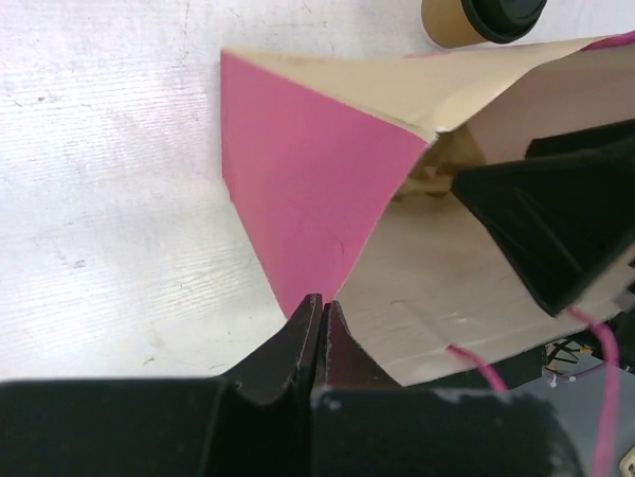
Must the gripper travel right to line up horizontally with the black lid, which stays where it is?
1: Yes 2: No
1: Yes
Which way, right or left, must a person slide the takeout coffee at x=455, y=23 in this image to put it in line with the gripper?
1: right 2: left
2: left
